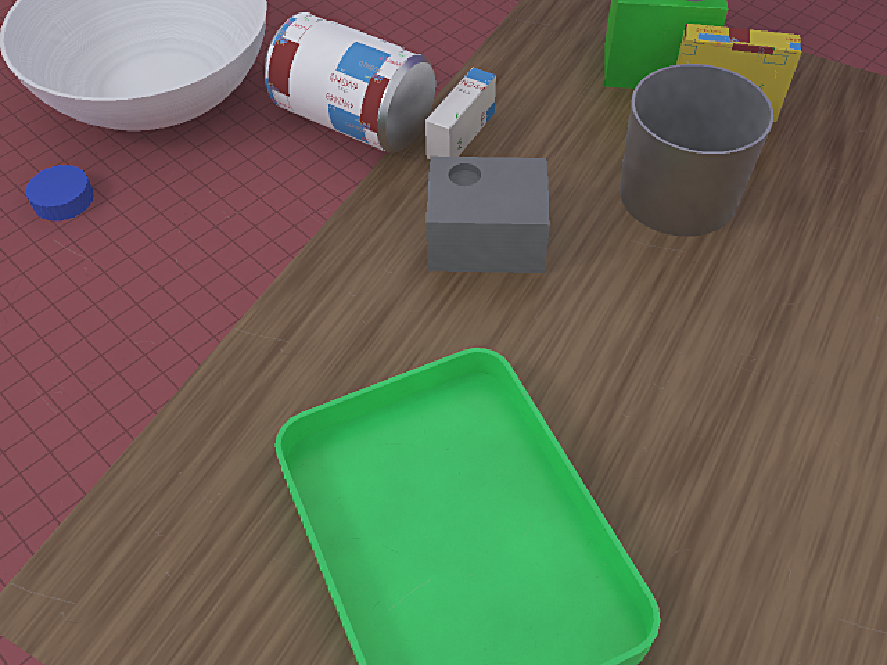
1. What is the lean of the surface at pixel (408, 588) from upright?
About 90 deg
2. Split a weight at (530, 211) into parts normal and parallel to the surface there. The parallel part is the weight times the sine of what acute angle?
About 0 deg
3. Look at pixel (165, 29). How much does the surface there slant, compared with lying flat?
About 36 deg
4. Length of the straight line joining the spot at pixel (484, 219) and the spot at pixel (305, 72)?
About 7 in
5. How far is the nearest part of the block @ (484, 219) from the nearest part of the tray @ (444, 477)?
About 3 in
